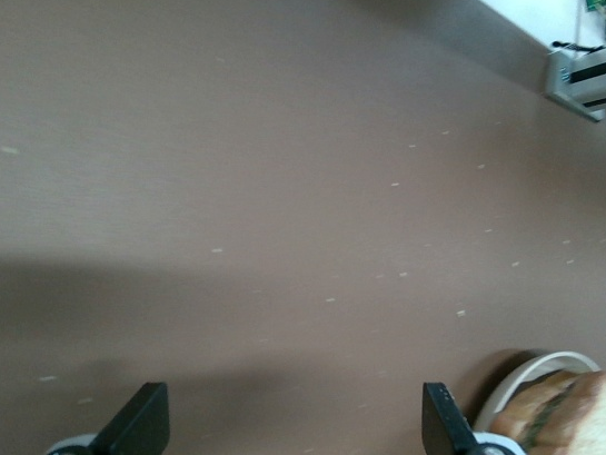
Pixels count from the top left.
Who's closer to the camera, the surface at (x=568, y=122) or the sandwich @ (x=569, y=423)?
=> the sandwich @ (x=569, y=423)
Range to the surface at (x=65, y=248)? A rough figure will do.
=> 0.19 metres
distance camera the surface at (x=568, y=411)
A rough figure will do.
=> 0.29 metres
